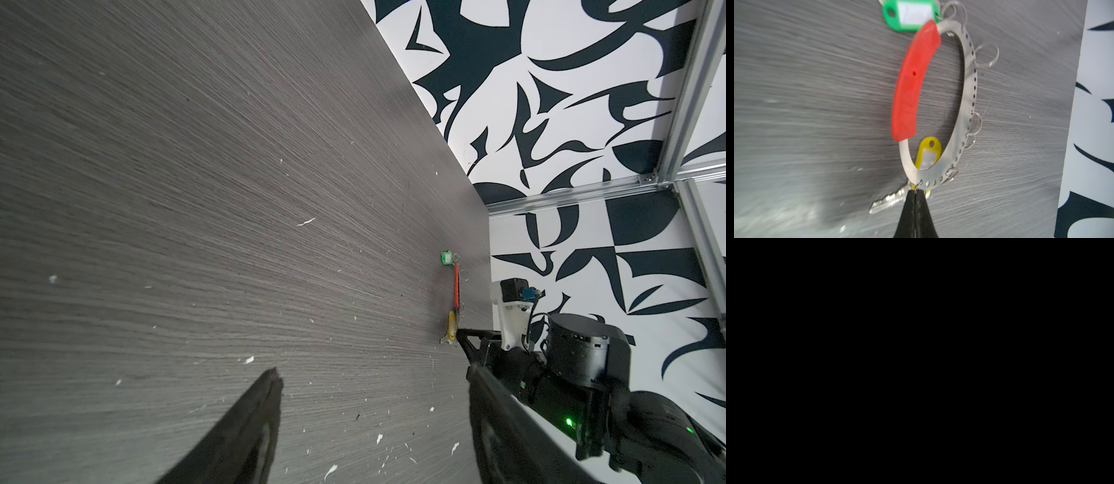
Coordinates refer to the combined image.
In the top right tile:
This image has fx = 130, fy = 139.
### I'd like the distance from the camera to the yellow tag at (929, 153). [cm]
The yellow tag at (929, 153) sits about 12.0 cm away.

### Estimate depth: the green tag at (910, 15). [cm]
That's 10.3 cm.

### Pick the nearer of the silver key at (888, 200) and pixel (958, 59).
The silver key at (888, 200), I think.

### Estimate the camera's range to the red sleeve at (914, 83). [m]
Depth: 0.096 m.

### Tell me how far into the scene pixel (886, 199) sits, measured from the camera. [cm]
I'd say 10.9 cm.

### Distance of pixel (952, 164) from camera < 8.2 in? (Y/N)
Y

